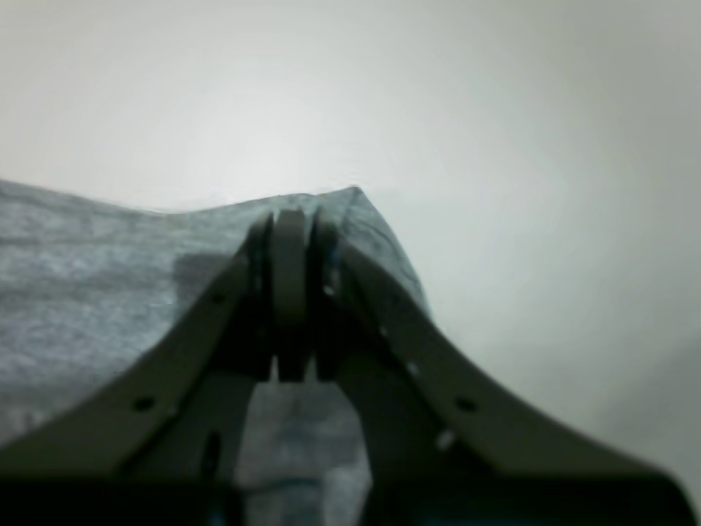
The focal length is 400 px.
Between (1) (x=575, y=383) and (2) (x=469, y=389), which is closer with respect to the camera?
(2) (x=469, y=389)

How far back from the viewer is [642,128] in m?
0.185

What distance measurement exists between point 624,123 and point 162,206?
197 mm

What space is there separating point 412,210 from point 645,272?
12.0 cm

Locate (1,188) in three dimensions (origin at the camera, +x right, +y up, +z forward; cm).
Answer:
(-11.6, 2.5, 12.5)

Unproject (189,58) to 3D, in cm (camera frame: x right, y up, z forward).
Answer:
(-5.7, 7.2, 13.7)

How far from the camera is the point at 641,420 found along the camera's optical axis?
20.7 cm

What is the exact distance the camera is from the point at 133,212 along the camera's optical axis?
0.136m

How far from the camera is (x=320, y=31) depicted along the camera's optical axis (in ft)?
0.483

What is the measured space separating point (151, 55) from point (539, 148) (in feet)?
0.512

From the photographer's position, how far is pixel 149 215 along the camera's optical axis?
0.138 meters

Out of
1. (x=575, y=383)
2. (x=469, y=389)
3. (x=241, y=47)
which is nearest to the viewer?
(x=469, y=389)

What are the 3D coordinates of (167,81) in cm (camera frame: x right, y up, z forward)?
(-6.4, 6.4, 13.7)

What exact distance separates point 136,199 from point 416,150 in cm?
10.8

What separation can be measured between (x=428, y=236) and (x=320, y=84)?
0.073m

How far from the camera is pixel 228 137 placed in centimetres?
14.5

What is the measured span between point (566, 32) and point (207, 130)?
151mm

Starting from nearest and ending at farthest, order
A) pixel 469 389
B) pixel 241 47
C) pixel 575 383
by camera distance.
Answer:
1. pixel 469 389
2. pixel 241 47
3. pixel 575 383

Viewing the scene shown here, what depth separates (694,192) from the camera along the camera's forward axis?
0.197m

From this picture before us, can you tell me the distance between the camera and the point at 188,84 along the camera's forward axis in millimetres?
138

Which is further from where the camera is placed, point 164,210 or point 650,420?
point 650,420

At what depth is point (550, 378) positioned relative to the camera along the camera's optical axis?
0.191 m

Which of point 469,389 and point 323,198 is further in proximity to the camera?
point 323,198
